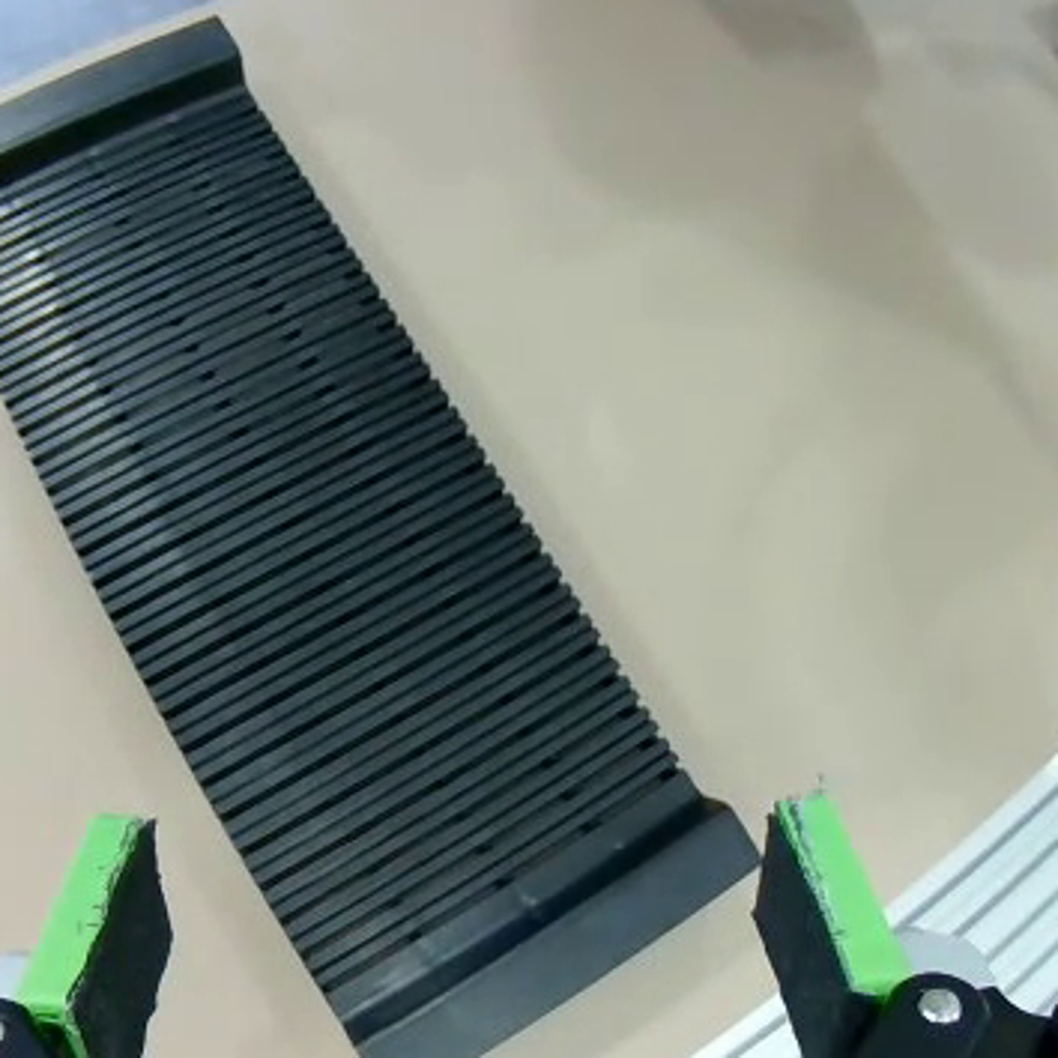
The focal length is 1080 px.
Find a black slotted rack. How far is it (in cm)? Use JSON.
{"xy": [306, 608], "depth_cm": 44.8}
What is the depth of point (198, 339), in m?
0.477
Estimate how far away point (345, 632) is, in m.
0.447
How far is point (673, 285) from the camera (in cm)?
55.1
